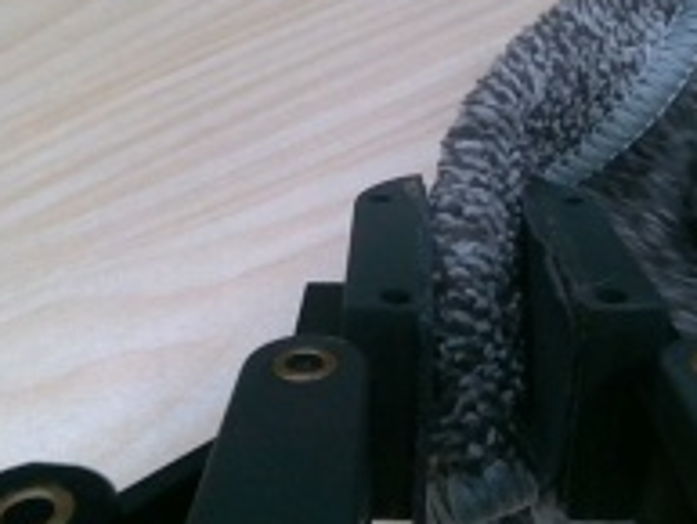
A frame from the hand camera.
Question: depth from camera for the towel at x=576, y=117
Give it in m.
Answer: 0.125 meters.

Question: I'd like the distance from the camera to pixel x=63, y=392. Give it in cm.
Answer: 16.9 centimeters.

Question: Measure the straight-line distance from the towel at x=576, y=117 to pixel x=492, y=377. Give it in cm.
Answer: 5.2 centimeters.

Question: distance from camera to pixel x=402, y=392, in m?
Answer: 0.081 meters.

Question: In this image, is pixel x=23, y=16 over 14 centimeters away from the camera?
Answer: Yes.

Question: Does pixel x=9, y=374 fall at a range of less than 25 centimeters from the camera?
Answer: Yes.

